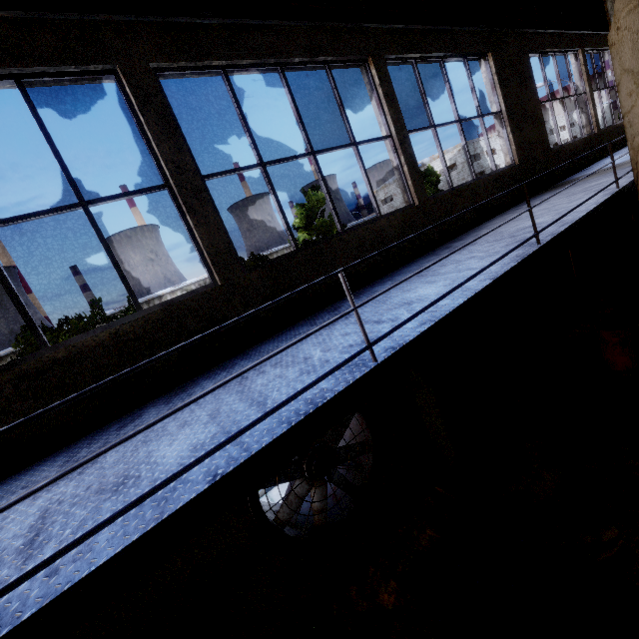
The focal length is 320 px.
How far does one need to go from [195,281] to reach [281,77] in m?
43.9

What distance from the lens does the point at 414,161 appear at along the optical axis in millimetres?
6043

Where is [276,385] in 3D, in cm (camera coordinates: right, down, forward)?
(-34, 52, 249)

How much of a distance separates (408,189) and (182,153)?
4010 mm

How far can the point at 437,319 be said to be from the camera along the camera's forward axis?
97.7 inches

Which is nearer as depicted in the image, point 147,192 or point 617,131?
point 147,192

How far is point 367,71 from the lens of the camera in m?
5.63

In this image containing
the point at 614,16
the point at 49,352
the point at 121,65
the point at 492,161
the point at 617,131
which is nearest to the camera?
the point at 49,352

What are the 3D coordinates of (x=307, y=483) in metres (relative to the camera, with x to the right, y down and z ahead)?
(-0.18, 2.37, 4.61)

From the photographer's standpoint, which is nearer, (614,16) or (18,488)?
(18,488)

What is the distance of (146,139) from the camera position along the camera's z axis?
375 centimetres

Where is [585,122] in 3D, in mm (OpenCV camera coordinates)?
(9102, -6746, 10930)

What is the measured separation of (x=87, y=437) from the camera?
3229mm

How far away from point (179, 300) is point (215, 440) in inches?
93.7

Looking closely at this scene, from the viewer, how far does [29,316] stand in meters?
3.16

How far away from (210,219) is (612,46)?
5812 millimetres

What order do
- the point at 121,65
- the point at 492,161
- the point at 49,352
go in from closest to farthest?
the point at 49,352 < the point at 121,65 < the point at 492,161

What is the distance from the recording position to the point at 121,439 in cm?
139

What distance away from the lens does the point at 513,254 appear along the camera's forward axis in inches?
136

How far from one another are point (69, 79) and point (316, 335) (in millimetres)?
3814

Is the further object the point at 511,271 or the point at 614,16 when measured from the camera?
the point at 614,16

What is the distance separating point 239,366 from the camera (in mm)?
3527

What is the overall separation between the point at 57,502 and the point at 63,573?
3.01 feet
